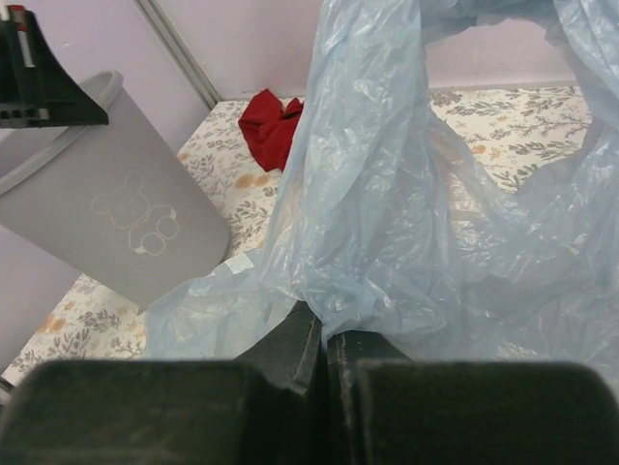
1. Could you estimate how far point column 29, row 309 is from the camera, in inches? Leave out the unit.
30.4
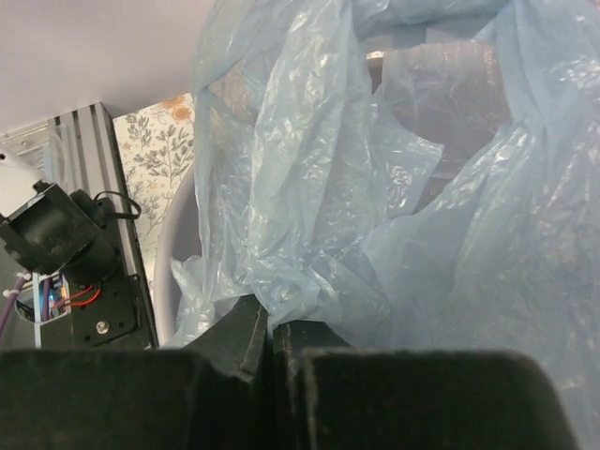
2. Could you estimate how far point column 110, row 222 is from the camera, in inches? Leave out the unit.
20.0
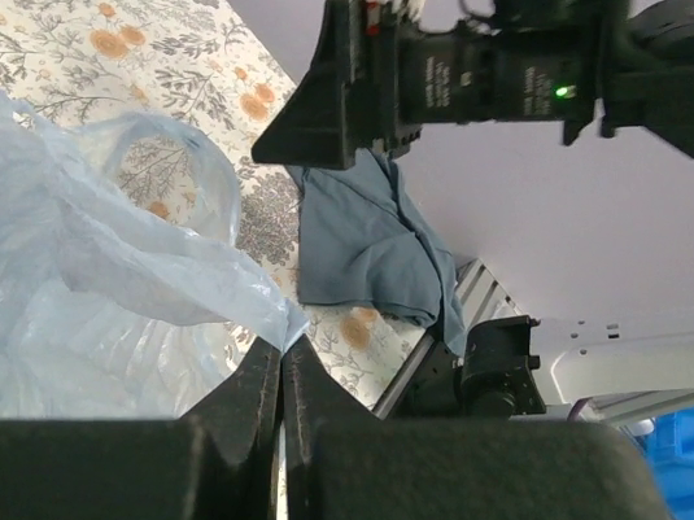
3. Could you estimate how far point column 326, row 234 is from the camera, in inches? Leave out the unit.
25.0
